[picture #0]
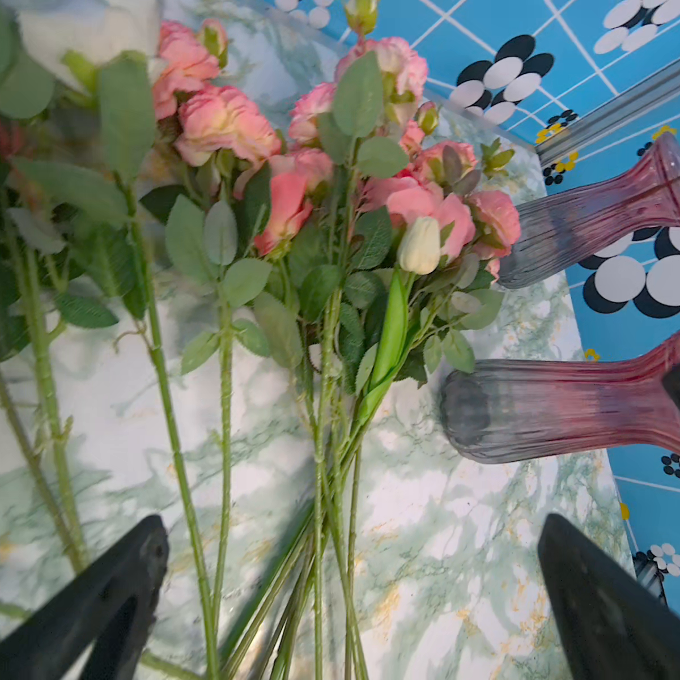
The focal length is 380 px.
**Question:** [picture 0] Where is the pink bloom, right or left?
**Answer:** left

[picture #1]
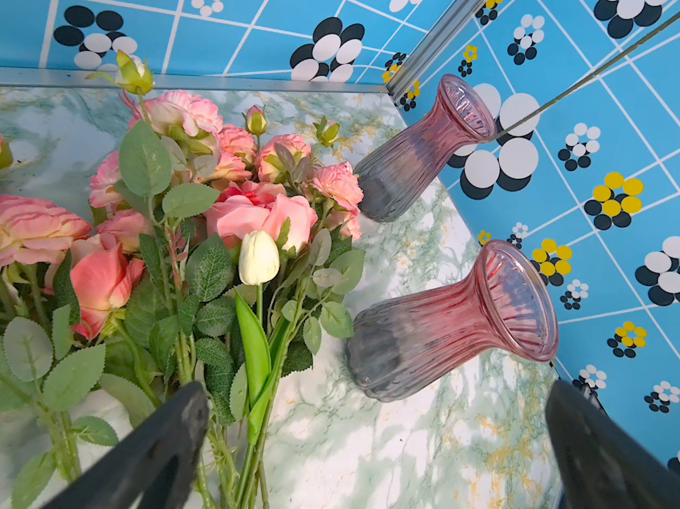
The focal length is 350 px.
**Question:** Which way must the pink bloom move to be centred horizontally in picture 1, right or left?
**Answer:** right

